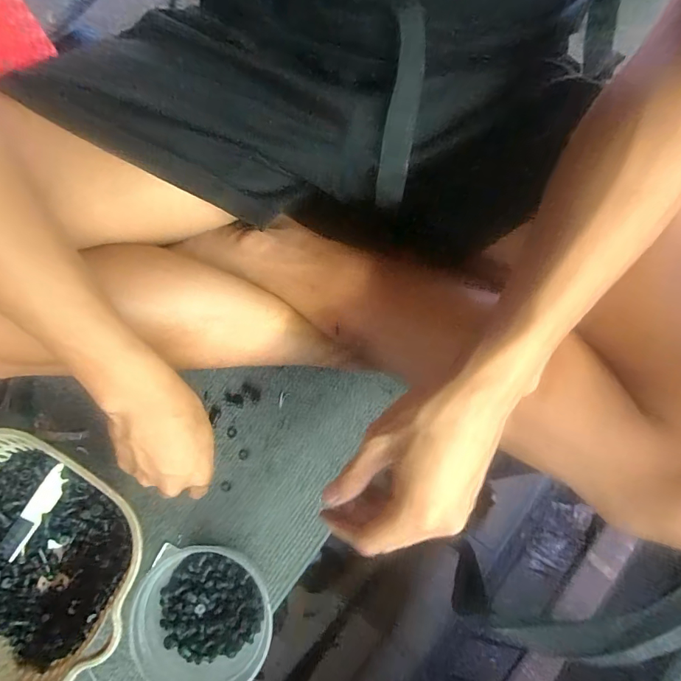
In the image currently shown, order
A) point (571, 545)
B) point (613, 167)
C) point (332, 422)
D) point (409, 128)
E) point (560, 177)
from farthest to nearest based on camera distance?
point (571, 545) → point (332, 422) → point (409, 128) → point (560, 177) → point (613, 167)

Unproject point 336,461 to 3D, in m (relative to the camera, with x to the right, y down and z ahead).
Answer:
(-0.005, 0.123, 0.447)

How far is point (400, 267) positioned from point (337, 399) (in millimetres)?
155

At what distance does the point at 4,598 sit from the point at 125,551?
0.408 ft

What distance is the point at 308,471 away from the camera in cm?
44.1

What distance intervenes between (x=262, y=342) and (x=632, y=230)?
0.272 metres

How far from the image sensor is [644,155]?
0.271m

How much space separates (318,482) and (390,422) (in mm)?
189

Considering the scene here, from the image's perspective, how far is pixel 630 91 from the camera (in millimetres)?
289

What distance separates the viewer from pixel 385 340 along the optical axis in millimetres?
370

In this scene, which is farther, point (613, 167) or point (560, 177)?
point (560, 177)

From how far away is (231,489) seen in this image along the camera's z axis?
0.431 m

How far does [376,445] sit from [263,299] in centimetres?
17.2

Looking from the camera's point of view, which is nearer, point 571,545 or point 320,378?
point 320,378

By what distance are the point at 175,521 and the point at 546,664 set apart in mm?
1084

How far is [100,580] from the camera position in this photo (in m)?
0.378

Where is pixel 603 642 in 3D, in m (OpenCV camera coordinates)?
(0.338, 0.393, 0.585)

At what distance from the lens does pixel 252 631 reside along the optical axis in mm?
379

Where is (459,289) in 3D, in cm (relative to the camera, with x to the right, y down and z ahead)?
(8.7, -3.6, 34.5)

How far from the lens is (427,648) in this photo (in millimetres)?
1214

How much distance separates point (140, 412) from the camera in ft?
1.020

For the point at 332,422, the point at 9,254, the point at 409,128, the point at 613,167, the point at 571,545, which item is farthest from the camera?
the point at 571,545

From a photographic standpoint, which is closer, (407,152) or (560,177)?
(560,177)
